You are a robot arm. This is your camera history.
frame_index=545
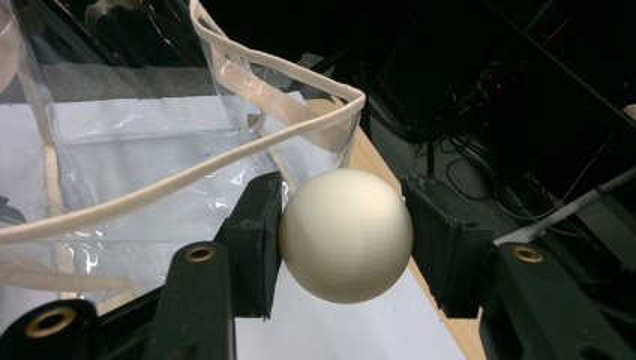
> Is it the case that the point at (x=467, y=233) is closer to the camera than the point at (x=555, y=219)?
yes
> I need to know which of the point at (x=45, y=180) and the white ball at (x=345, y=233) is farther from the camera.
Farther: the point at (x=45, y=180)
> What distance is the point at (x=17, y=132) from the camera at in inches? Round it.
About 14 inches from the camera.
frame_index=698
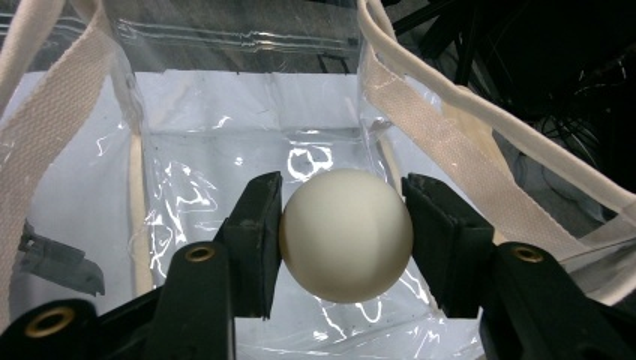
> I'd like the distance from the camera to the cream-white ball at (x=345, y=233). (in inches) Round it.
Roughly 3 inches from the viewpoint.
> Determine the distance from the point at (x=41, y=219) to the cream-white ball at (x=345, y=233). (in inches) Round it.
The distance is about 10 inches.
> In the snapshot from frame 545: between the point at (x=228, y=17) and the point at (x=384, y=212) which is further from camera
the point at (x=228, y=17)
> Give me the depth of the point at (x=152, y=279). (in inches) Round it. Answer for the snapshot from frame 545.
About 12 inches.
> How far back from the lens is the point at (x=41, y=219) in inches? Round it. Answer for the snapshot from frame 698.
The depth is 9 inches.
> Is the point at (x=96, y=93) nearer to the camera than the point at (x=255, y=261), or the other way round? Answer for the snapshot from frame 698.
The point at (x=255, y=261) is nearer.
